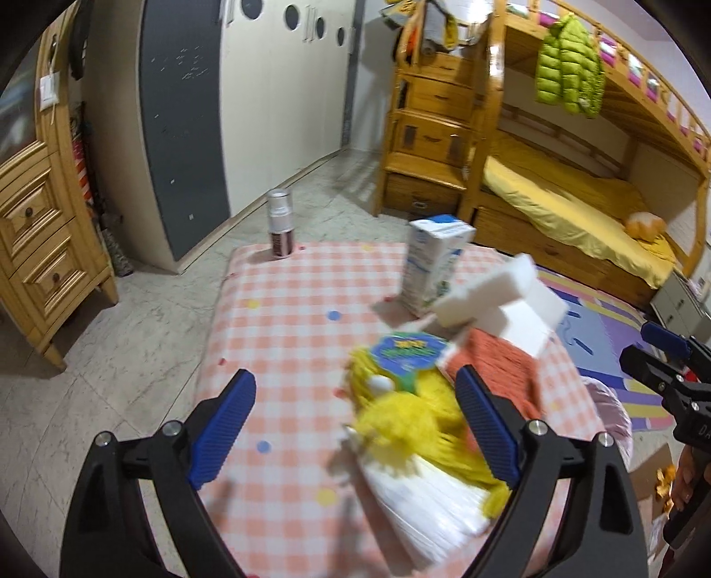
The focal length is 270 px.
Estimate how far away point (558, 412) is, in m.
0.230
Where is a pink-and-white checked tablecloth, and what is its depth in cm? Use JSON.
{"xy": [289, 303], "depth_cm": 32.0}
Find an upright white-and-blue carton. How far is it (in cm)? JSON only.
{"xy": [433, 262], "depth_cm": 26.7}
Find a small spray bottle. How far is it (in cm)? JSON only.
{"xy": [280, 229], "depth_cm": 35.2}
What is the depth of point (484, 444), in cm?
7.7
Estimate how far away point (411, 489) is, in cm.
15.0
